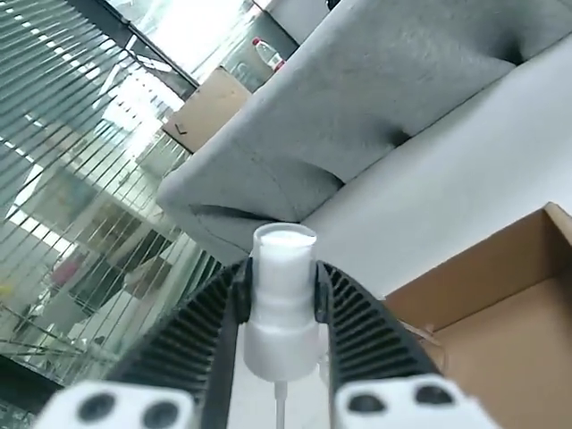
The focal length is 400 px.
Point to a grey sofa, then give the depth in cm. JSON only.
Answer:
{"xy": [403, 107], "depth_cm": 47.6}

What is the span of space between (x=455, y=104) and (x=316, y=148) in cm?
17.2

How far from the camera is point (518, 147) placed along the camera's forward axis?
369 millimetres

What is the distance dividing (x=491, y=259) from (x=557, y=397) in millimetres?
85

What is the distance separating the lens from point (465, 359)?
27.7 cm

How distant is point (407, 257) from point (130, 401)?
339 mm

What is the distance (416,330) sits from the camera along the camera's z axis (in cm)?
29.6

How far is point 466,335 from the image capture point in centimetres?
28.7

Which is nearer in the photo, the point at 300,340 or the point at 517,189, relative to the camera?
the point at 300,340

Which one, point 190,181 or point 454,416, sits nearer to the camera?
point 454,416

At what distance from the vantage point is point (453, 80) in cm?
45.6

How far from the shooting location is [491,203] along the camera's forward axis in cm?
34.8

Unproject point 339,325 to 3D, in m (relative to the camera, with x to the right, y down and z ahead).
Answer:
(0.011, 0.028, 0.102)

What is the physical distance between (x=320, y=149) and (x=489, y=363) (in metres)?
0.318

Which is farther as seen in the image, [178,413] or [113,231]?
[113,231]

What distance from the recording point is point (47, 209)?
0.827 m

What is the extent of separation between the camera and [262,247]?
0.127 meters

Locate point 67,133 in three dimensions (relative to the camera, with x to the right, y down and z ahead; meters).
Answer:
(-0.536, -0.192, 0.957)
